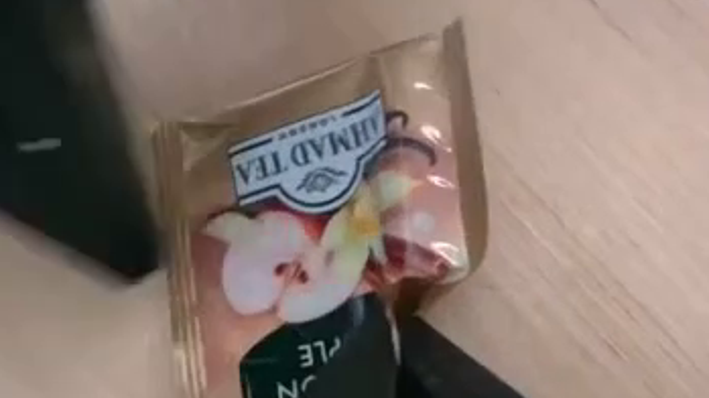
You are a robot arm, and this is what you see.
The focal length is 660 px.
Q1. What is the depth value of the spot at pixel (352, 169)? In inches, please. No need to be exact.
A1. 5 inches

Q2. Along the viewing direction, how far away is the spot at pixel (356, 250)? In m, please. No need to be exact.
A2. 0.12 meters

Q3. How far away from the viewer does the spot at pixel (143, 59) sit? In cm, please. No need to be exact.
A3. 14 centimeters

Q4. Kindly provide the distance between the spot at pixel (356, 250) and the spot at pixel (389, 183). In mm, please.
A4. 13 millimeters

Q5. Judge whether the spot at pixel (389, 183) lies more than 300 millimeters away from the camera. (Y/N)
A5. N

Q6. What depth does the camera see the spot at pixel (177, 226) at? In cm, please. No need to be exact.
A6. 13 centimeters

